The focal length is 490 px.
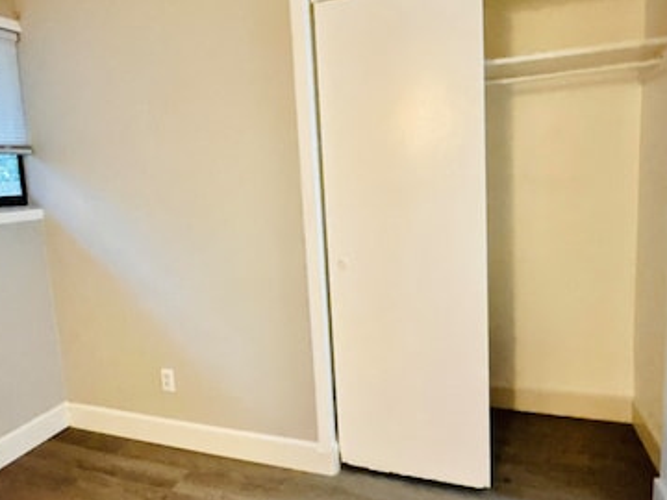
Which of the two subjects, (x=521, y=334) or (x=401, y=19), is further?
(x=521, y=334)

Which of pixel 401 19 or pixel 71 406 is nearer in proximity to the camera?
pixel 401 19

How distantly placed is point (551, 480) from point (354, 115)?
171 cm

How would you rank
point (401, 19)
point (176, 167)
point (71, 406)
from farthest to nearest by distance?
point (71, 406)
point (176, 167)
point (401, 19)

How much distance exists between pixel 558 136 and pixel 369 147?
112 cm

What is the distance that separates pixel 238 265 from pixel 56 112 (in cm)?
126

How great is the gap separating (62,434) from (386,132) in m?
2.36

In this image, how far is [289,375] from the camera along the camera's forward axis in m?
2.20

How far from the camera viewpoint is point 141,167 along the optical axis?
2.26 meters

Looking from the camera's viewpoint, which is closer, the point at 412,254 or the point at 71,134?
the point at 412,254

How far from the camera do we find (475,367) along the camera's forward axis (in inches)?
78.2

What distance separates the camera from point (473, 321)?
6.43 ft

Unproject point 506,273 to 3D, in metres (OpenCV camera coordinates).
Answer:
(0.92, 0.12, 2.72)

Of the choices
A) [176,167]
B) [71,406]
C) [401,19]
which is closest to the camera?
[401,19]

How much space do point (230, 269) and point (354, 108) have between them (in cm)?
90

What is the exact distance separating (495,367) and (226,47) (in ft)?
7.12

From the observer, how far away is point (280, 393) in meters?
2.23

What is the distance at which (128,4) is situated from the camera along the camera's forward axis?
2.14 meters

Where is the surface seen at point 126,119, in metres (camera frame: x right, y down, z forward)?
(-1.00, -0.63, 2.24)

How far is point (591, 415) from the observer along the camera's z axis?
2661mm

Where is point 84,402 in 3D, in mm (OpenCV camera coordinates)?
(-1393, 843, 2642)

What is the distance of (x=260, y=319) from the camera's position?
2204 millimetres

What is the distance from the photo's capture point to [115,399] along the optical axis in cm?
256
